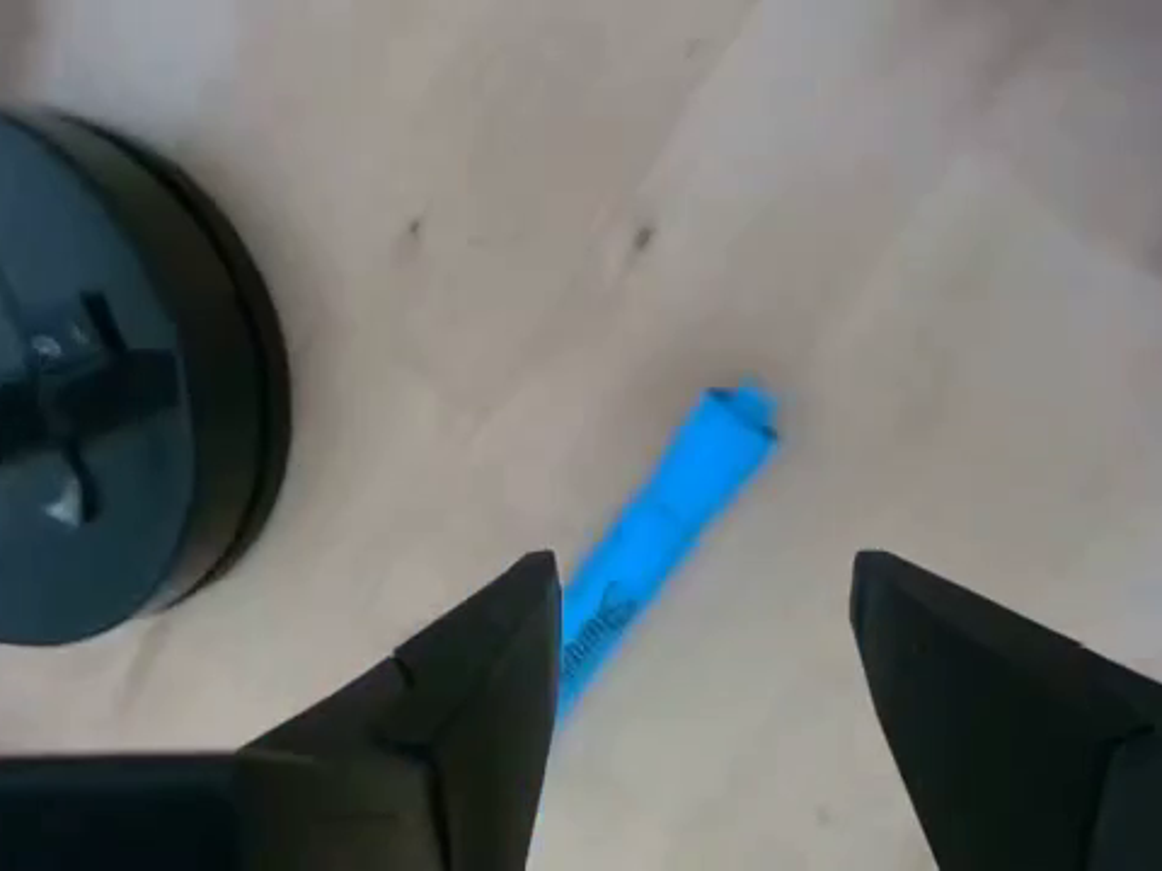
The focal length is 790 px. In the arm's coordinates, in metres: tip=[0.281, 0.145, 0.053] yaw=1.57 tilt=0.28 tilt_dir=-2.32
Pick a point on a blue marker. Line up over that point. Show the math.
Blue marker: at (666, 528)
Going straight down, the gripper lands at: (730, 500)
Gap right in the picture ≈ -0.013 m
Gap up in the picture ≈ -0.006 m
Picture right, in the arm's axes = (cos(yaw), sin(yaw)) = (cos(1.57), sin(1.57)) = (0.001, 1.000)
Picture up, in the arm's axes = (-sin(yaw), cos(yaw)) = (-1.000, 0.001)
Move = gap right × picture right + gap up × picture up = -0.013 × (0.001, 1.000) + (-0.006) × (-1.000, 0.001) = (0.006, -0.013) m
Target = tip + move = (0.281, 0.145) + (0.006, -0.013) = (0.287, 0.132) m
Distance to move = √(0.006² + (-0.013)²) = 0.014 m
Lined up already (within 0.02 m)? 0.014 < 0.02, so yes
